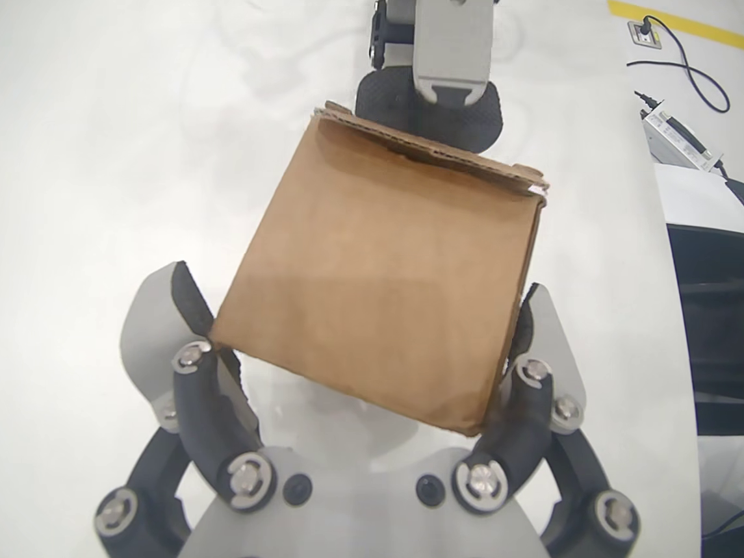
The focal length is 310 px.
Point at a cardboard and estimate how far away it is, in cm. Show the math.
Position in the image: (379, 279)
Edges: (261, 223), (517, 308)
Apparent size = sqrt((517 - 261)^2 + (308 - 223)^2) = 270 px
Physical size: about 8.4 cm
Distance = focal length * physical size / apparent size = 310 * 8.4 / 270 = 9.6 cm
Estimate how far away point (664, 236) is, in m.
0.200
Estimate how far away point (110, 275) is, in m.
0.169
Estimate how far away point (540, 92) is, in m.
0.227
